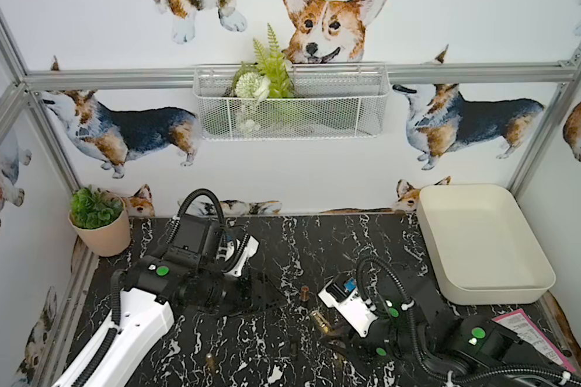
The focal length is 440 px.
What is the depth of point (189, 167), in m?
1.149
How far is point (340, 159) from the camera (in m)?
1.137
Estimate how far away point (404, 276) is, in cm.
58.1
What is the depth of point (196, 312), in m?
1.043
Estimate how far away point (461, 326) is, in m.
0.564
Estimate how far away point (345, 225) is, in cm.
122.9
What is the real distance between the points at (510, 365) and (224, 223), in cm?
87.0
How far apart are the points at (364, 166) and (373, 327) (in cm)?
61.5
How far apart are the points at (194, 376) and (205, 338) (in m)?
0.094
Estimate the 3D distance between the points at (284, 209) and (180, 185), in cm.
29.9
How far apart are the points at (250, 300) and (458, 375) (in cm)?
30.2
